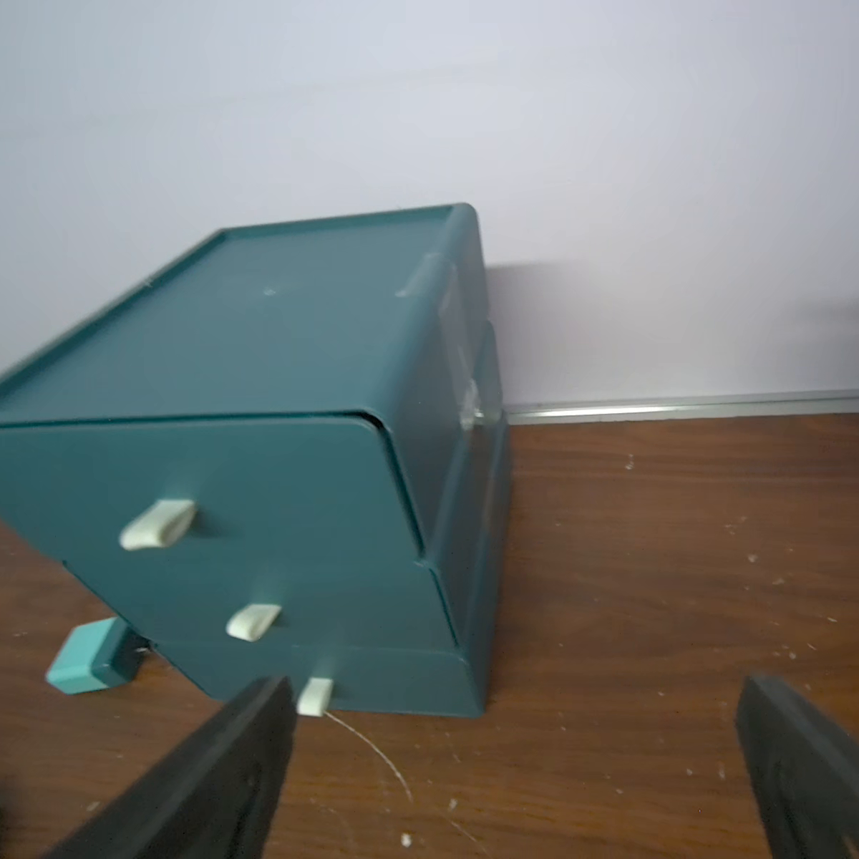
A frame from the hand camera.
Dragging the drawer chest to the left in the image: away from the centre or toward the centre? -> away from the centre
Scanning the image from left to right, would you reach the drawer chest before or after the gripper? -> before
